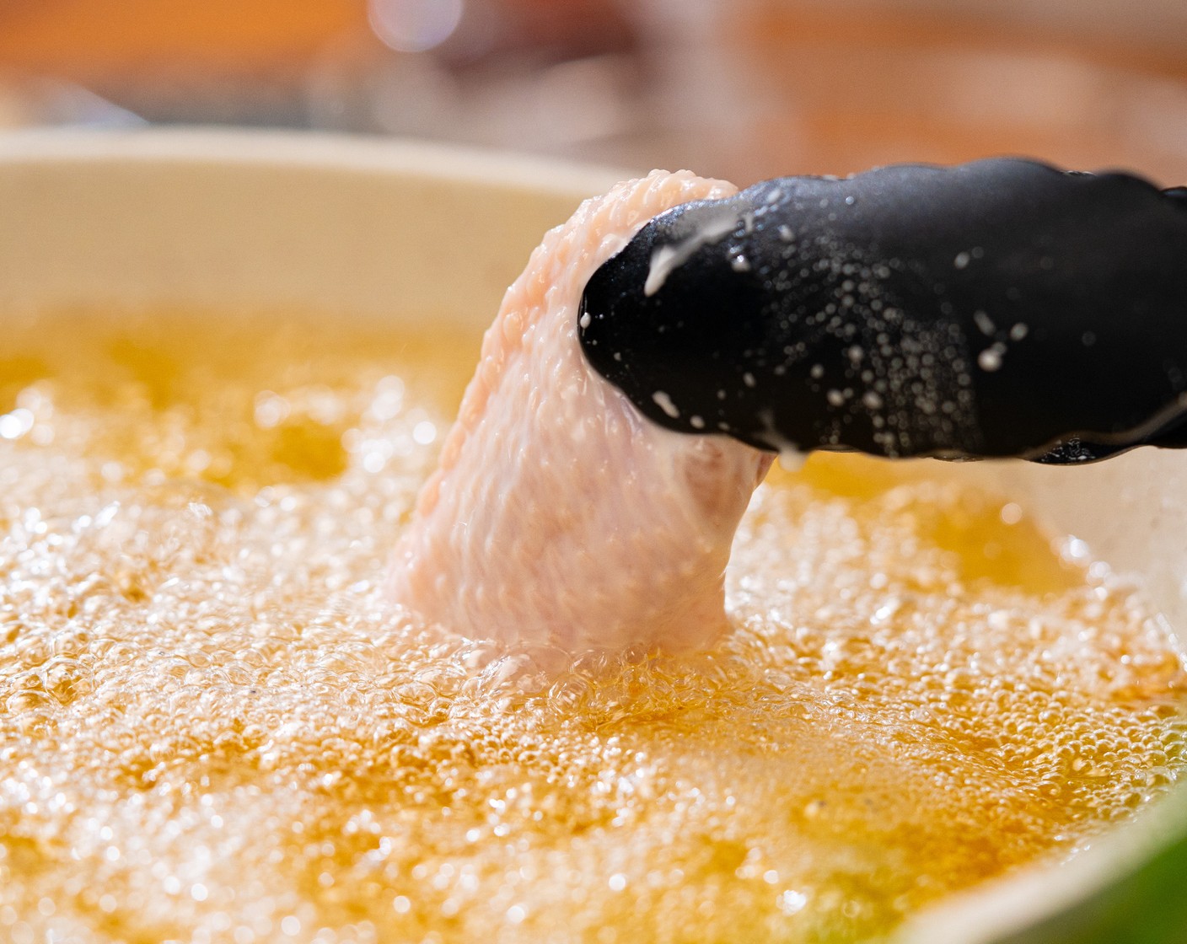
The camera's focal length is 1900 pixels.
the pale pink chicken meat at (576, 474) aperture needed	3.8 cm
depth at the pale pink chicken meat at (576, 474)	23.1 cm
